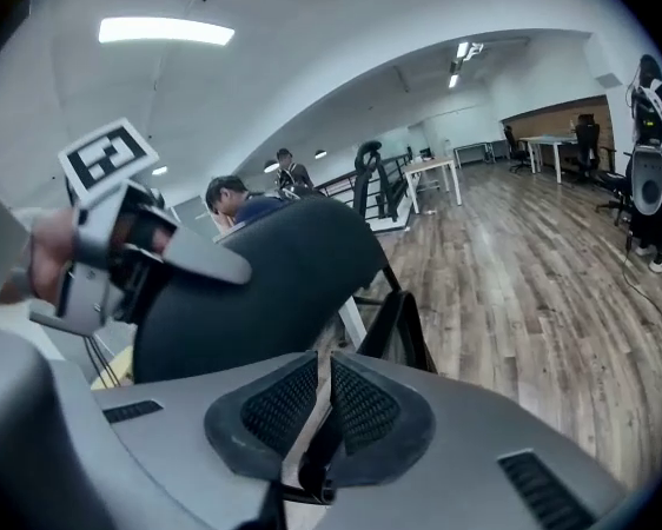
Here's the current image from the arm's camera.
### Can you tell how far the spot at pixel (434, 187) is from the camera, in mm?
About 3777 mm.

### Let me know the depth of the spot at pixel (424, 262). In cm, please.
Around 163.7 cm.

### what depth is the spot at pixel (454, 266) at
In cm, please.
140.6 cm or so.

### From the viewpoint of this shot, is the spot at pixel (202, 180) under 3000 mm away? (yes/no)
No.

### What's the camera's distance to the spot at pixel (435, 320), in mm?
1051 mm or so.

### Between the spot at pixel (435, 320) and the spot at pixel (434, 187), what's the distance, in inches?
That's roughly 155.6 in.

